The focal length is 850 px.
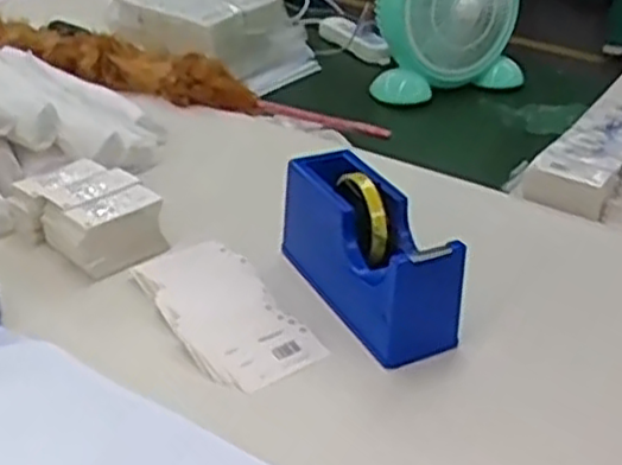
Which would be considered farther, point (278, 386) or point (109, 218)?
point (109, 218)

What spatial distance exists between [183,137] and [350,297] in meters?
0.436

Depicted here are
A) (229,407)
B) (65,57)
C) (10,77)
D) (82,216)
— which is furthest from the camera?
(65,57)

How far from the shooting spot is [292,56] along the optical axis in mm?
1369

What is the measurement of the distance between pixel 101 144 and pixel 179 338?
294 millimetres

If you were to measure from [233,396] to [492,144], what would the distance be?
71.5 cm

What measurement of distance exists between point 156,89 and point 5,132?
12.06 inches

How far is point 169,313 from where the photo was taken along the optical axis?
746mm

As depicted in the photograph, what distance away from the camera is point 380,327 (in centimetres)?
70.7

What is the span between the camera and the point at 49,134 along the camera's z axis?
0.929 meters

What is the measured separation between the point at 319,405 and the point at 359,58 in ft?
2.785

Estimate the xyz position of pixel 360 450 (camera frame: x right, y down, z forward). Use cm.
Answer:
(4.1, 18.3, 71.2)

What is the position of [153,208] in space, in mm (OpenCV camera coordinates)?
(-150, -23, 816)

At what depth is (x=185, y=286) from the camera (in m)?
0.774

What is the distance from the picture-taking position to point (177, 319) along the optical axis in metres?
0.738

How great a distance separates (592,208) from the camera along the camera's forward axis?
950mm

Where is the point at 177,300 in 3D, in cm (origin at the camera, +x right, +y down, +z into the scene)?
(-11.8, 6.0, 75.7)

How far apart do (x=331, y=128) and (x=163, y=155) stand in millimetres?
225

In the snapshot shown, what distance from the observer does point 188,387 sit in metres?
0.691

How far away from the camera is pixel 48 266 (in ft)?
2.753

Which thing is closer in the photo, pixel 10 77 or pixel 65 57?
pixel 10 77

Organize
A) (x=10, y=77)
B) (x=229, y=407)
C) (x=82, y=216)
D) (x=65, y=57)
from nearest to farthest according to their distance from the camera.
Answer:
(x=229, y=407), (x=82, y=216), (x=10, y=77), (x=65, y=57)

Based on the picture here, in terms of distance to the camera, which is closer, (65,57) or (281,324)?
(281,324)
